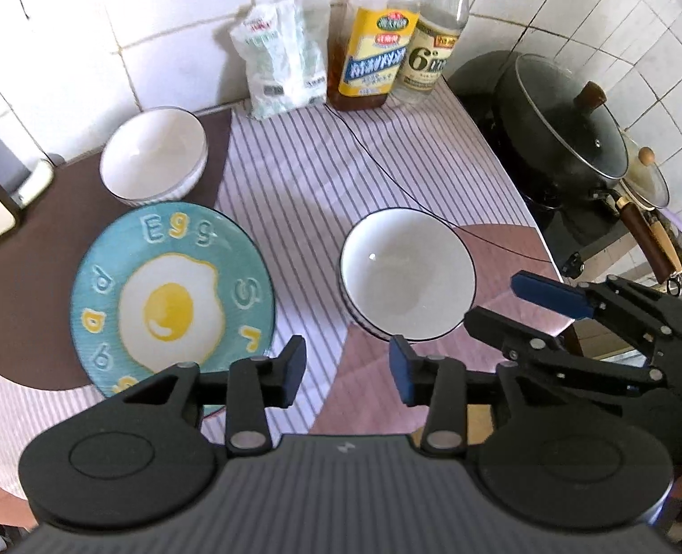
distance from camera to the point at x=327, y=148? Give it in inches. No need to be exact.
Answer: 15in.
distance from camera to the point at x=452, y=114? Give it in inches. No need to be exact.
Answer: 17in.
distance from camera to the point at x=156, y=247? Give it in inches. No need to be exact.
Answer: 11in.
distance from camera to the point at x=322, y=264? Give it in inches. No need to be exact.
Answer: 13in.
